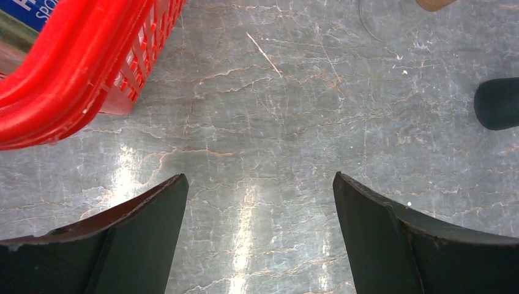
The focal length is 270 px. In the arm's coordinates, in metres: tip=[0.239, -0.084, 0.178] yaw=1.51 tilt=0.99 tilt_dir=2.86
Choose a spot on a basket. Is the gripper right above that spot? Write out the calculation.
Basket: pixel (78, 79)
Where the gripper would land: (214, 174)
Gap right in the image ≈ -0.069 m
Gap up in the image ≈ 0.028 m
Image right, in the arm's axes = (cos(yaw), sin(yaw)) = (cos(1.51), sin(1.51)) = (0.061, 0.998)
Image up, in the arm's axes = (-sin(yaw), cos(yaw)) = (-0.998, 0.061)
Move = gap right × image right + gap up × image up = -0.069 × (0.061, 0.998) + 0.028 × (-0.998, 0.061) = (-0.032, -0.067) m
Target = tip + move = (0.239, -0.084) + (-0.032, -0.067) = (0.207, -0.151) m
Length of the move = √((-0.032)² + (-0.067)²) = 0.074 m
Lined up (within 0.02 m)? 0.074 ≥ 0.02, so no
